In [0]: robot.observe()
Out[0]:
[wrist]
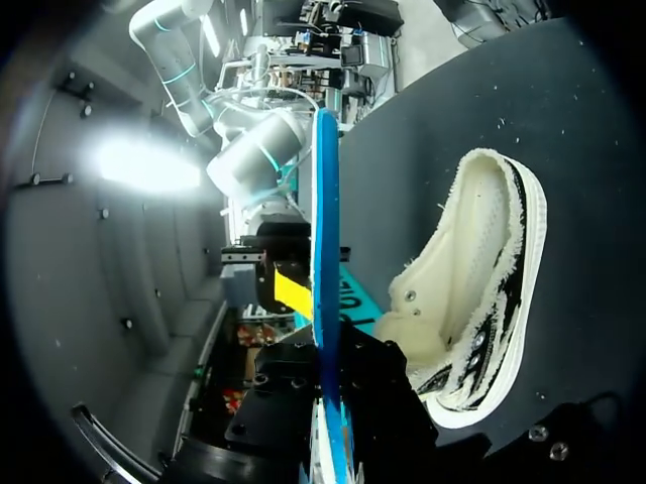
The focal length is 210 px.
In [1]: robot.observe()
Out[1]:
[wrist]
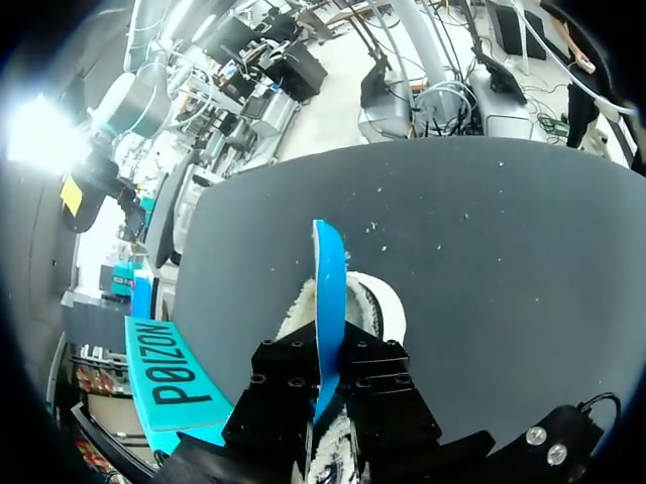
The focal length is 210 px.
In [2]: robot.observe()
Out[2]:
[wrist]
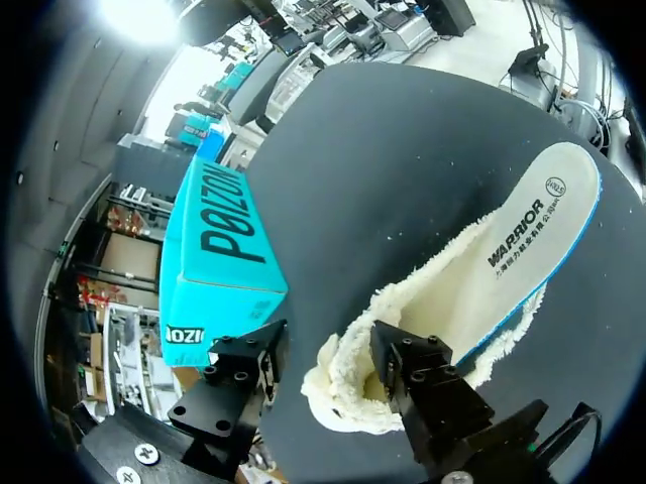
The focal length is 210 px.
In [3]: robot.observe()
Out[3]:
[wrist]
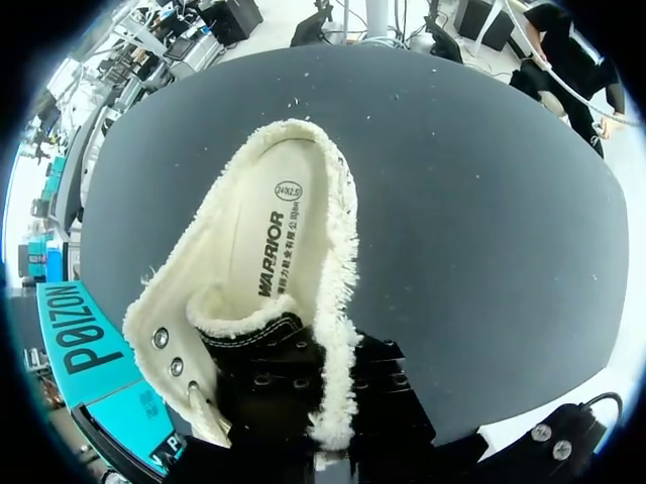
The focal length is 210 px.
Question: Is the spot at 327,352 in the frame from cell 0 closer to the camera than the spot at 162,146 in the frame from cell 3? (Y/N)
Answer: Y

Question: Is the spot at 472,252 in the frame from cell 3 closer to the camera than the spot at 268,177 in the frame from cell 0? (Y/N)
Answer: Y

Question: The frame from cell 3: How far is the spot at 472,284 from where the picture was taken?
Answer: ~126 millimetres

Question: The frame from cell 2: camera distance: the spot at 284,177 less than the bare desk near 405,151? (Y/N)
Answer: N

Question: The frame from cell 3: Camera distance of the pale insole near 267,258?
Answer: ~107 millimetres

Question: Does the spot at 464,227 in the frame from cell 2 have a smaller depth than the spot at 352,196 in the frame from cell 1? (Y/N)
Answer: Y

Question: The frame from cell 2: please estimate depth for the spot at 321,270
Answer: ~271 millimetres

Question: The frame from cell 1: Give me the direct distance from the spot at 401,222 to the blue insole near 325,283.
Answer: ~125 millimetres

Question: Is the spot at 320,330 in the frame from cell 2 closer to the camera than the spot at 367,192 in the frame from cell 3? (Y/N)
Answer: N

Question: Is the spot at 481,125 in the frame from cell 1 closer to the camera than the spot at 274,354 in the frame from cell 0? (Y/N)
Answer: N

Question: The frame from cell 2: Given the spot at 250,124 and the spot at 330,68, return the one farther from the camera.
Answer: The spot at 250,124

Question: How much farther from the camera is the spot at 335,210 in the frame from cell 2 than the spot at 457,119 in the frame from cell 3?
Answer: 147 millimetres

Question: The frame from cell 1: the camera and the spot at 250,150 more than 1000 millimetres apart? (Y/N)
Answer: Y

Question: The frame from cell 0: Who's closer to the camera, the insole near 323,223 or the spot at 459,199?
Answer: The insole near 323,223

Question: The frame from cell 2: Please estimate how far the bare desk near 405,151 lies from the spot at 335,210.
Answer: ~117 millimetres

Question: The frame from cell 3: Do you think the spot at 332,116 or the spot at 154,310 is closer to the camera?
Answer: The spot at 154,310

